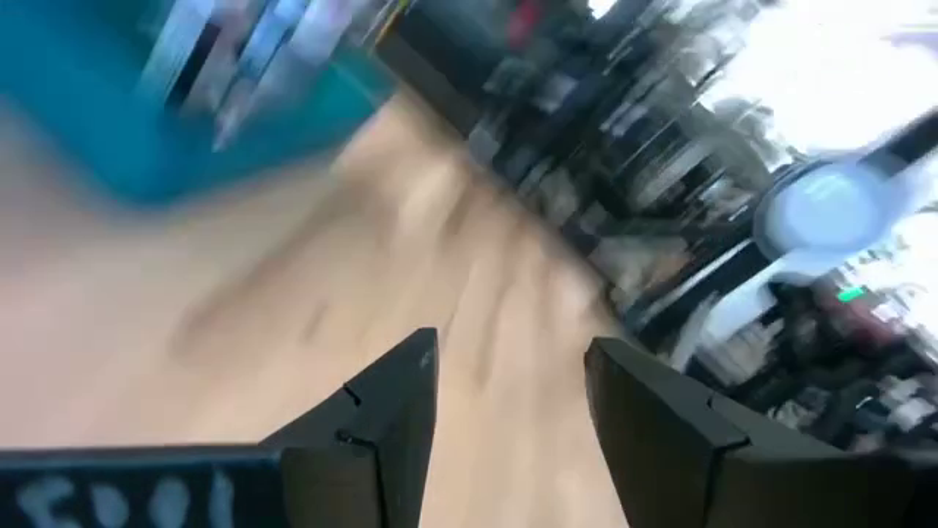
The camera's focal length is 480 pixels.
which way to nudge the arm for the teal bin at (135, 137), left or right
left
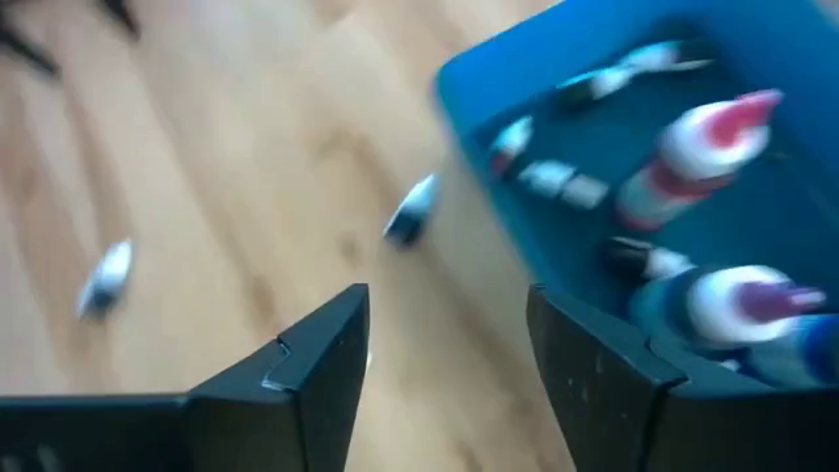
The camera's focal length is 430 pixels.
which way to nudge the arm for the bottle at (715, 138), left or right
right
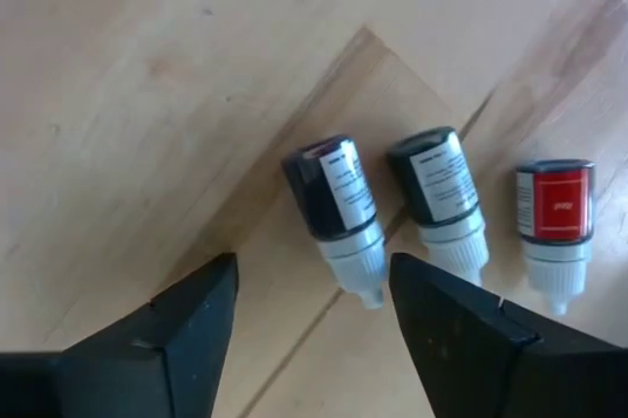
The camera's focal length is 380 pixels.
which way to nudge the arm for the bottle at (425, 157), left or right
right
